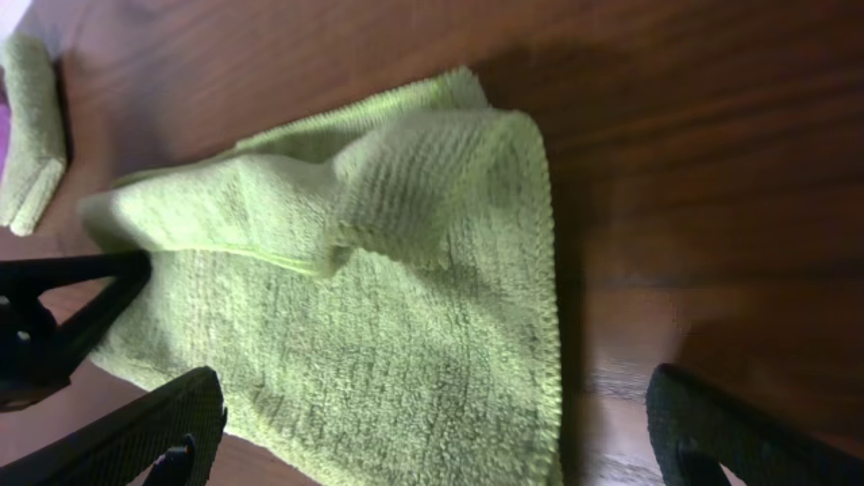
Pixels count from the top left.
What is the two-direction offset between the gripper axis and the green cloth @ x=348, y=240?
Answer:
The in-plane displacement from the gripper axis to the green cloth @ x=348, y=240 amounts to 19 mm left and 27 mm up.
